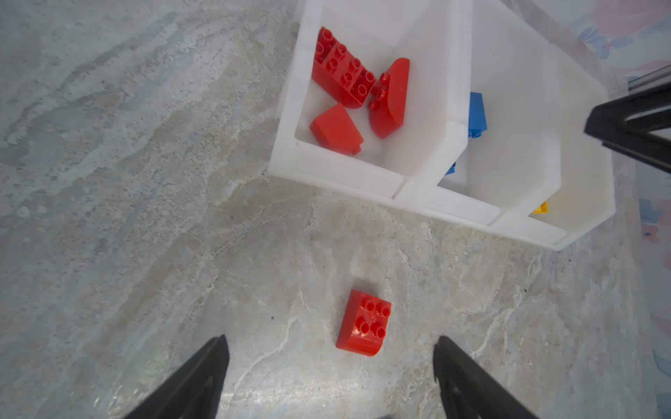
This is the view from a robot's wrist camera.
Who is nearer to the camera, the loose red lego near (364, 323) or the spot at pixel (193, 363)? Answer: The spot at pixel (193, 363)
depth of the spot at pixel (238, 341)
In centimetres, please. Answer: Roughly 17.4 centimetres
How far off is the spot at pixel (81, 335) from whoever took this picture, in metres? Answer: Roughly 0.142 metres
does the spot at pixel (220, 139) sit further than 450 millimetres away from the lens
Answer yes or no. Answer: No
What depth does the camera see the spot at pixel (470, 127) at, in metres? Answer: Roughly 0.246 metres
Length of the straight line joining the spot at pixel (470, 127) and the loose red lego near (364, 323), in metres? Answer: Roughly 0.213 metres
